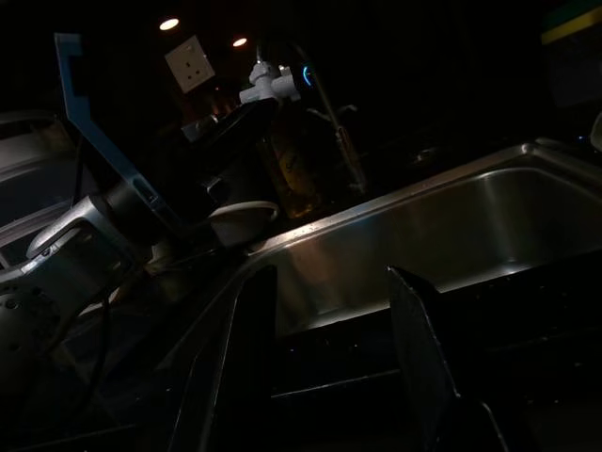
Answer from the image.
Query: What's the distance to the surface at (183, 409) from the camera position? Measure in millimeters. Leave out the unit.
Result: 66
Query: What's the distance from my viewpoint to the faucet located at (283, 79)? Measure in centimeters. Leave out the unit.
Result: 52.3
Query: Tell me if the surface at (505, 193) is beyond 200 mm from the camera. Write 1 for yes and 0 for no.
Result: 1
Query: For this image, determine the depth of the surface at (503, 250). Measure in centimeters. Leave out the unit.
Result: 59.1
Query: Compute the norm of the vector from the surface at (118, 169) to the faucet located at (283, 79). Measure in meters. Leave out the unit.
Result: 0.345
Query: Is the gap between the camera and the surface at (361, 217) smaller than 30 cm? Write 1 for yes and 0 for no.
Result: 0
